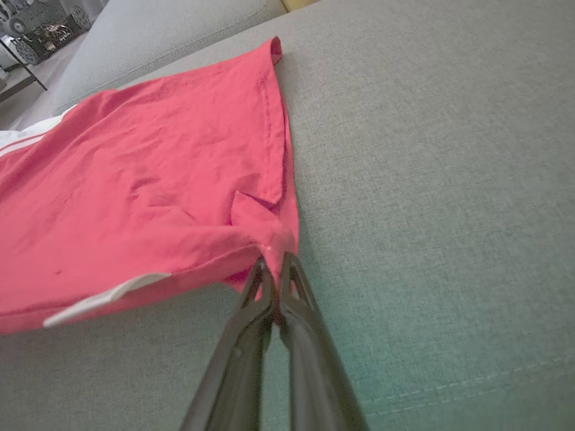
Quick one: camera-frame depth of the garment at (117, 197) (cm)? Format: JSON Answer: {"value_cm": 23.0}
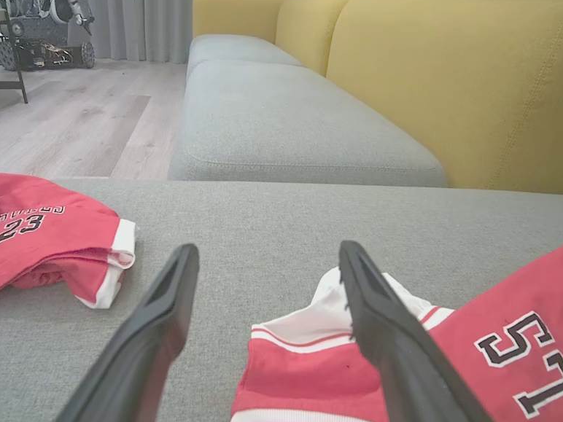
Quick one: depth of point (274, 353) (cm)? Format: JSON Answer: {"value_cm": 20.9}
